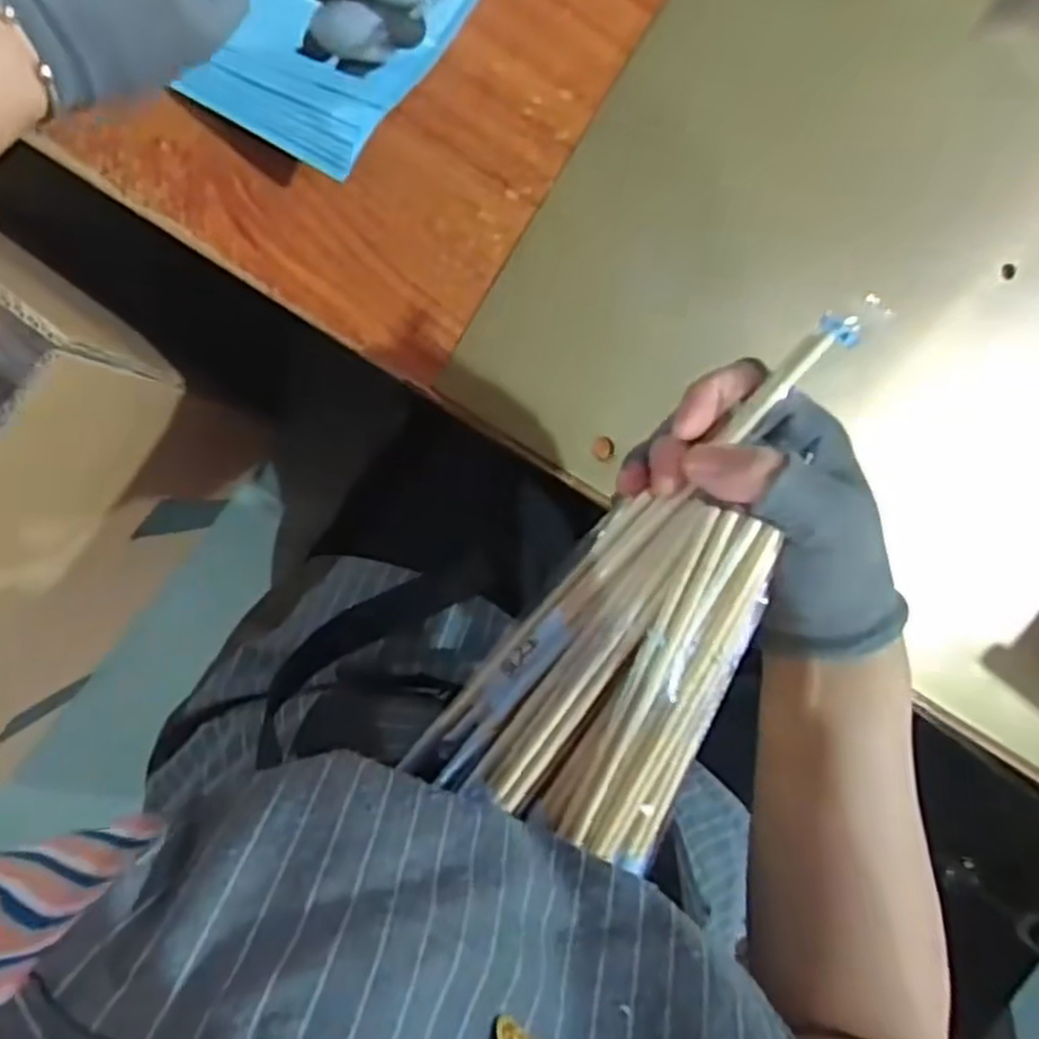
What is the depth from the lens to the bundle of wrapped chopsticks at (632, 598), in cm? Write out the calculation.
Edges: (868, 295), (610, 864)
Actual span across the line of sight: about 25.7 cm
Span in pixels = sqrt((868 - 610)^2 + (864 - 295)^2) = 625 px
Focal length: about 790 px
Distance from the camera = focal length * actual span / span in pixels = 790 * 25.7 / 625 = 32.5 cm
